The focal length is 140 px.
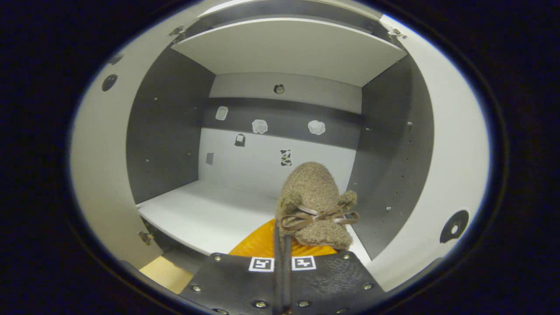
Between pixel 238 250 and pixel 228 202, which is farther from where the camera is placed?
pixel 228 202

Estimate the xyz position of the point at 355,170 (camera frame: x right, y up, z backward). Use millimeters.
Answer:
(204, -29, -343)

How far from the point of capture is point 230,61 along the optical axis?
27.7 cm

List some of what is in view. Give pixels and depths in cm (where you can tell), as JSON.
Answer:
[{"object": "brown fuzzy shoe", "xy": [312, 201]}, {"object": "white shelf", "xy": [205, 214], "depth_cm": 25.5}, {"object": "open shoe cabinet", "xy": [166, 131], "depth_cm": 25.3}]

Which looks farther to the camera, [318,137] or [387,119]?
[318,137]

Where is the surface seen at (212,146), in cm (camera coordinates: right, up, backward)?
(-21.3, 5.0, -40.1)

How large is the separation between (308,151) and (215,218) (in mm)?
298

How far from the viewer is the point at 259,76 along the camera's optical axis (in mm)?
352

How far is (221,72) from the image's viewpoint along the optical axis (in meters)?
0.350

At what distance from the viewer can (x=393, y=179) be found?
0.591 ft

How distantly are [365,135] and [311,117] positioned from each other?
0.509 feet

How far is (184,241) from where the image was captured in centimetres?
15.6

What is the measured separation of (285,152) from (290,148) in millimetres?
16

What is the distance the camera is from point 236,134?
0.386 metres

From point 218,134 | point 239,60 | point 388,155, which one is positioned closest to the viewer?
point 388,155

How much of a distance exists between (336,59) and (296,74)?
0.150 meters

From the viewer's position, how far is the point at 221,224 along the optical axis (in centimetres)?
23.8

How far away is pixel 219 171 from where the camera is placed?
1.359 feet
